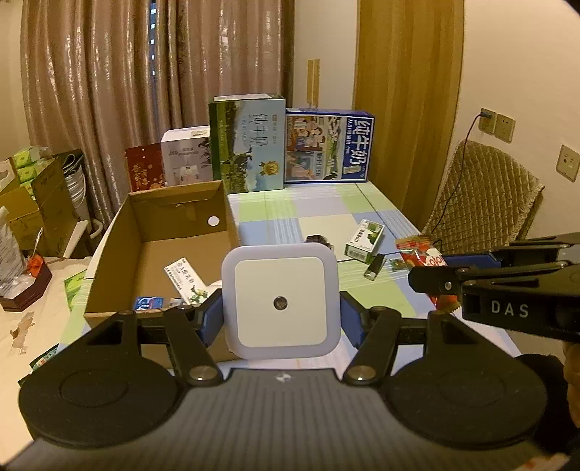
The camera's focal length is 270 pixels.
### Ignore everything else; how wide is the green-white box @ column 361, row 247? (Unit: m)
0.058 m

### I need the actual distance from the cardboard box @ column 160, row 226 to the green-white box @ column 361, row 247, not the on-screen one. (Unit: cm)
43.6 cm

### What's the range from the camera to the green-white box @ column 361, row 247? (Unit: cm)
53.4 cm

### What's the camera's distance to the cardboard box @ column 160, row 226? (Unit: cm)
56.0 cm

